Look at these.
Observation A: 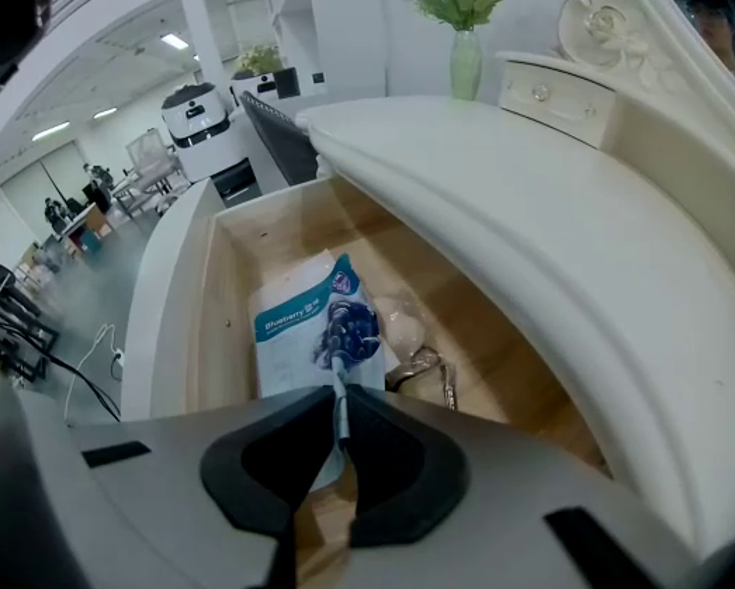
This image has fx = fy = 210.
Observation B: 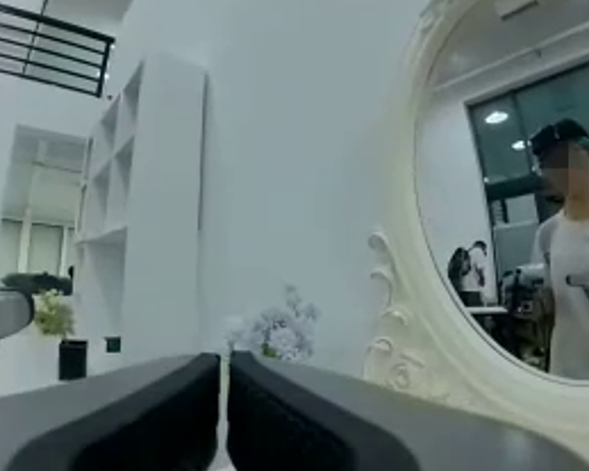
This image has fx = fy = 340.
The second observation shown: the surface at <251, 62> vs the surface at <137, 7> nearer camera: surface at <251, 62>
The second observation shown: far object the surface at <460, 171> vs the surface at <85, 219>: surface at <85, 219>
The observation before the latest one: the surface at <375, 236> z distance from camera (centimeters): 27
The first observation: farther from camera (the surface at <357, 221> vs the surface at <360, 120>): surface at <357, 221>
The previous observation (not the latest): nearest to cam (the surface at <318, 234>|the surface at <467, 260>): surface at <467, 260>
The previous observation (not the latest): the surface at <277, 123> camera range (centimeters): 32
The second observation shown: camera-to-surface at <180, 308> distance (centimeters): 107
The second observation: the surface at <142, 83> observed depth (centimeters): 104
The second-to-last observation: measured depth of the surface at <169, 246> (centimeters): 13
